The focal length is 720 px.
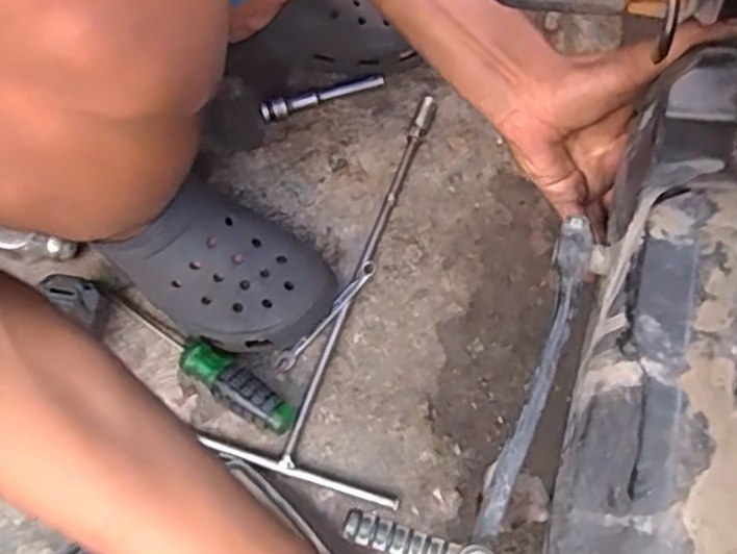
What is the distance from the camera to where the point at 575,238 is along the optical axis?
15.64 inches

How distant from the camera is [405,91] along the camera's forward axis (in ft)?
2.378

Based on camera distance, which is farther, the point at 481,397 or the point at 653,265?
the point at 481,397

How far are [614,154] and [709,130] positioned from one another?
0.154 meters

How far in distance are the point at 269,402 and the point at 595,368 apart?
0.981 ft

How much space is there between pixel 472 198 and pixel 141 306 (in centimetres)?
31.9

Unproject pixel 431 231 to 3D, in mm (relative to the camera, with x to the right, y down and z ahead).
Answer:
(58, -42, 665)

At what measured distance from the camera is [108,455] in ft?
1.101

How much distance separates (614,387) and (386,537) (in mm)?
123

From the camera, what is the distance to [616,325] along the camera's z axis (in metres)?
0.340

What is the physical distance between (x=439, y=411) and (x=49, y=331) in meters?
0.346

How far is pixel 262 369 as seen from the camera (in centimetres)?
61.2

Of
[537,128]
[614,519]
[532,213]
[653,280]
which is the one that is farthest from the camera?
[532,213]

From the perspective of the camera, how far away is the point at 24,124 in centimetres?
24.4

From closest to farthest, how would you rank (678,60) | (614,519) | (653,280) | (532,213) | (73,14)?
1. (73,14)
2. (614,519)
3. (653,280)
4. (678,60)
5. (532,213)

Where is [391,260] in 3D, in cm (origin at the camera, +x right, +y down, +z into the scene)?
(2.1, -1.5, 65.2)

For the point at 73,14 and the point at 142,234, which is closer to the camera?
the point at 73,14

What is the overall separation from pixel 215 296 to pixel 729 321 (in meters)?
0.398

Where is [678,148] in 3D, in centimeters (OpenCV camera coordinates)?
(14.3, -5.9, 33.0)

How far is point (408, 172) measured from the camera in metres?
0.689

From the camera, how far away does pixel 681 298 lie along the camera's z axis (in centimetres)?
32.2

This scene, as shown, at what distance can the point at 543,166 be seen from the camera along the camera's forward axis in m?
0.449

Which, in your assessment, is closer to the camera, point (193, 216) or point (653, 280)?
point (653, 280)
